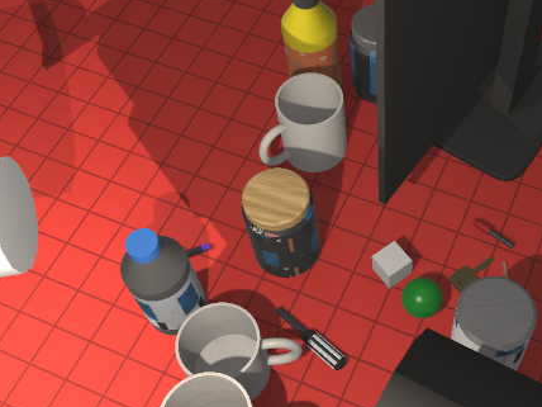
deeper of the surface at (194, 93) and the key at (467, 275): The surface at (194, 93).
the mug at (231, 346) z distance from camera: 84 cm.
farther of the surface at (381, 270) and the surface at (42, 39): The surface at (42, 39).
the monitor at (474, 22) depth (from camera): 75 cm.
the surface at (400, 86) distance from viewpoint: 68 cm.
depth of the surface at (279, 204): 79 cm.
